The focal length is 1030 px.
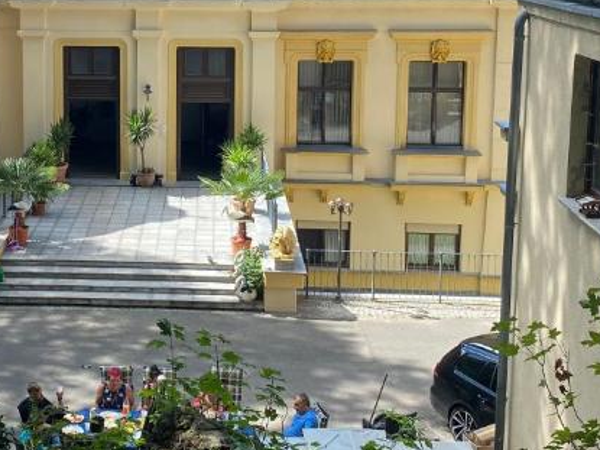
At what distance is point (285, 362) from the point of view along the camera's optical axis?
16630 mm

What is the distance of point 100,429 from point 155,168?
15.8 meters

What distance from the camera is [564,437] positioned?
22.5 ft

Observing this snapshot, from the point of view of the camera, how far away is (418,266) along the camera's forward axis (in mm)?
25478

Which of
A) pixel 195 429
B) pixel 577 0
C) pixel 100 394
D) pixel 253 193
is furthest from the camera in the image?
pixel 253 193

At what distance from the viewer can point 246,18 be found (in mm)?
23333

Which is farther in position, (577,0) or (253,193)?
(253,193)

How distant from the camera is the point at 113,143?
24578 millimetres

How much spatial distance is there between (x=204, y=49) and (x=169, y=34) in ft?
3.11

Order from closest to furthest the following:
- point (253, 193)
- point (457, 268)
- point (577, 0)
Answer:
point (577, 0) < point (253, 193) < point (457, 268)

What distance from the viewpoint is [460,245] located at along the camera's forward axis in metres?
25.4

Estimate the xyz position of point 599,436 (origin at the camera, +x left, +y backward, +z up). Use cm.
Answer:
(-178, -681, -126)

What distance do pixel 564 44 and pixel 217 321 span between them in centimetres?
924

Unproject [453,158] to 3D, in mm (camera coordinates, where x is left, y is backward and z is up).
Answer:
(-3494, -24728, 1588)

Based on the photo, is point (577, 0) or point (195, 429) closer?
point (195, 429)

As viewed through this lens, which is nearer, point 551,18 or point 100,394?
point 551,18

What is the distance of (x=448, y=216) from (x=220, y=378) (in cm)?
1872

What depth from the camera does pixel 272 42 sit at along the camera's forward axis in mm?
23540

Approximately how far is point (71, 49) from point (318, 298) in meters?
8.68

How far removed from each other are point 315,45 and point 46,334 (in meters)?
10.2

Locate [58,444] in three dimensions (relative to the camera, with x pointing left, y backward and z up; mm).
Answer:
(1721, -7341, -1565)

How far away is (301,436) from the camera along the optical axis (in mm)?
10037

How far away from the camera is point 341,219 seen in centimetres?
2337
